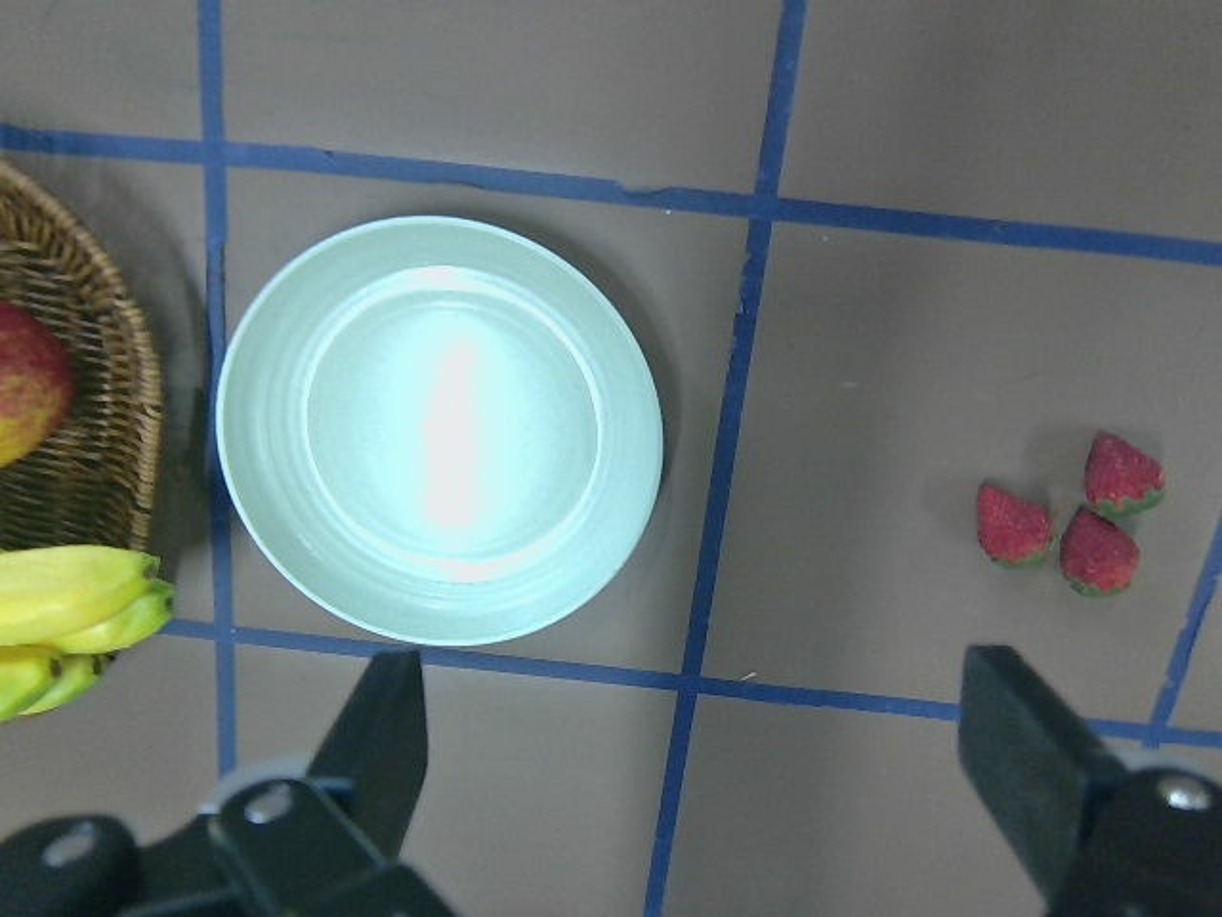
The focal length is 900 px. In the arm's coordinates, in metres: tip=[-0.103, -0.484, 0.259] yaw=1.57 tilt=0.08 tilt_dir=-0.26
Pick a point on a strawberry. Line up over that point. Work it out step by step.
Strawberry: at (1012, 524)
Where the gripper would land: (675, 378)
Error right in the picture ≈ 0.150 m
Error up in the picture ≈ -0.063 m
Picture right, in the arm's axes = (cos(yaw), sin(yaw)) = (cos(1.57), sin(1.57)) = (0.001, 1.000)
Picture up, in the arm's axes = (-sin(yaw), cos(yaw)) = (-1.000, 0.001)
Move = error right * picture right + error up * picture up = 0.150 * (0.001, 1.000) + (-0.063) * (-1.000, 0.001) = (0.063, 0.150) m
New position = tip + move = (-0.103, -0.484) + (0.063, 0.150) = (-0.040, -0.334) m
Distance to move = sqrt(0.063^2 + 0.150^2) = 0.163 m
Lined up already (within 0.02 m)? 0.163 >= 0.02, so no
